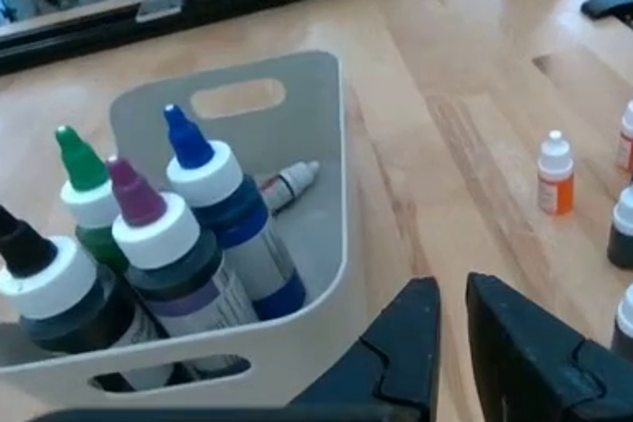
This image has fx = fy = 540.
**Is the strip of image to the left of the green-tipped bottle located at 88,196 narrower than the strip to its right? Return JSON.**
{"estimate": "yes"}

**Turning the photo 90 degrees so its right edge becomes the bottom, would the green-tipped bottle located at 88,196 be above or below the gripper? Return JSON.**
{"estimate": "above"}

